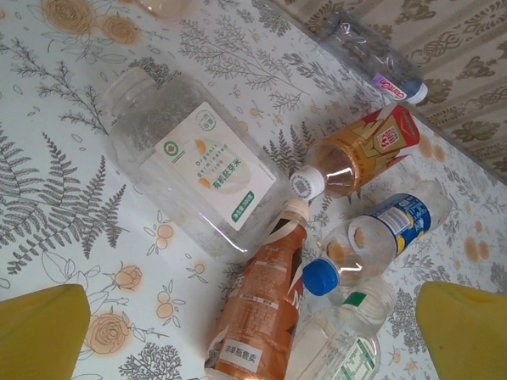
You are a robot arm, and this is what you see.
Looking at the white-labelled bottle at (336, 346), you'd find the gripper off to the left in this shot.
The side of the image the orange bottle at (251, 346) must move toward to reach the white-labelled bottle at (336, 346) is the right.
best vertical move in the frame to get away from the orange bottle at (251, 346): up
